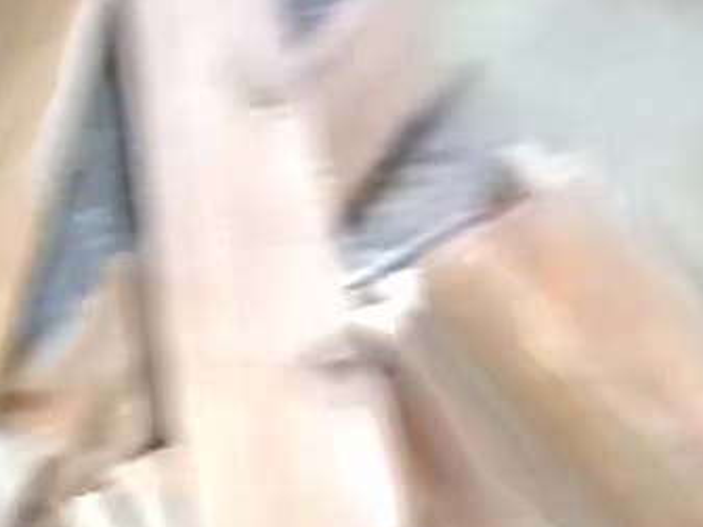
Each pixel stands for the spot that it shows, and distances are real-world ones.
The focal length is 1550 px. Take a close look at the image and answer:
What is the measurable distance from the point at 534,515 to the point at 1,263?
0.27 meters

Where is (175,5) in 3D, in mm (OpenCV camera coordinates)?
(-90, -132, 788)

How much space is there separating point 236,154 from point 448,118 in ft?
0.42

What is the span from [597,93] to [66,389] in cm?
32.2

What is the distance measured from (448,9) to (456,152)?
0.07m

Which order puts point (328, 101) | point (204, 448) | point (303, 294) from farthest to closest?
1. point (328, 101)
2. point (303, 294)
3. point (204, 448)

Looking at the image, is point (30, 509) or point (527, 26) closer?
point (30, 509)

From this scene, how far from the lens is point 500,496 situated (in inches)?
23.22

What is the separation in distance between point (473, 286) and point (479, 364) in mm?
35

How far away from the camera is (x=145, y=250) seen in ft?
2.15

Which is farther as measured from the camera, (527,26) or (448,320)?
(527,26)

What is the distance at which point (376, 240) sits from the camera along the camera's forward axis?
2.450 ft

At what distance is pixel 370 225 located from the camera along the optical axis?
0.75 metres

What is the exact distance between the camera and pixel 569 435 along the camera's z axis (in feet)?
1.95

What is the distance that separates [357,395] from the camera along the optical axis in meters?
0.60

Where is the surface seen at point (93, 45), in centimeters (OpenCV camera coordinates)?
(-12.9, -10.9, 77.1)

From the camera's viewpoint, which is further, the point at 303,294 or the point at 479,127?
the point at 479,127

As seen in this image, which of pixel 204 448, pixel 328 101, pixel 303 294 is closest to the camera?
pixel 204 448

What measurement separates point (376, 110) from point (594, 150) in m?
0.12

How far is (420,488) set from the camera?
1.930ft

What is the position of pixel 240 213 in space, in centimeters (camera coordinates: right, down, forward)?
(-4.8, -2.2, 67.4)

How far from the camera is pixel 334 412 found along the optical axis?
590 mm

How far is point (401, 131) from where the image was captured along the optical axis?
76.2 cm
